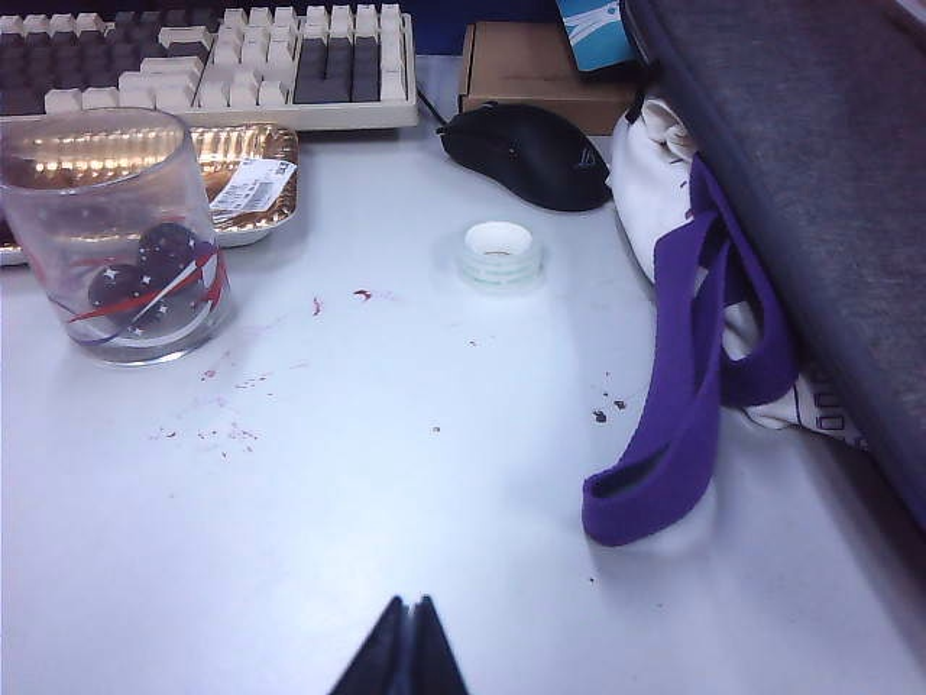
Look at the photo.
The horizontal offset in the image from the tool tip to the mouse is 3.7 centimetres right.
